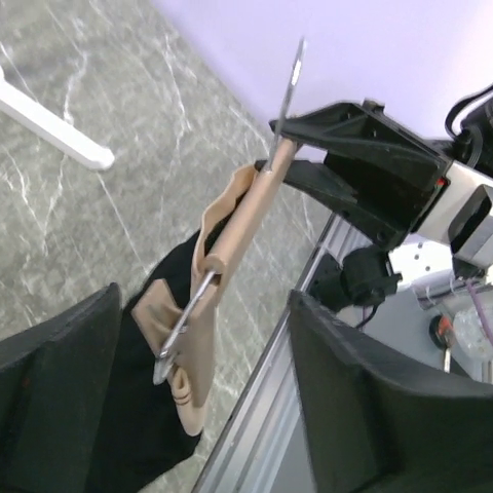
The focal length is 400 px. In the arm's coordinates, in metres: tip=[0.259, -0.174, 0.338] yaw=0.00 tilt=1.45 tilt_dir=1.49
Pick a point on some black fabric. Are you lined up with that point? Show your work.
Black fabric: pixel (130, 413)
Spot straight below the gripper: (188, 306)
Gap right in the picture: about 0.097 m (measured in the arm's xy plane; from this camera angle, the point appears left of the landing spot)
Gap up in the picture: about 0.007 m (measured in the arm's xy plane; from this camera angle, the point appears below the landing spot)
Picture right, in the arm's axes = (cos(yaw), sin(yaw)) = (cos(0.00), sin(0.00)) = (1.000, 0.000)
Picture up, in the arm's axes = (-sin(yaw), cos(yaw)) = (0.000, 1.000)
Move = gap right * picture right + gap up * picture up = 0.097 * (1.000, 0.000) + 0.007 * (0.000, 1.000) = (0.097, 0.007) m
Target = tip + move = (0.259, -0.174) + (0.097, 0.007) = (0.356, -0.167) m
Length of the move = sqrt(0.097^2 + 0.007^2) = 0.097 m
Lined up (within 0.02 m)? 0.097 >= 0.02, so no
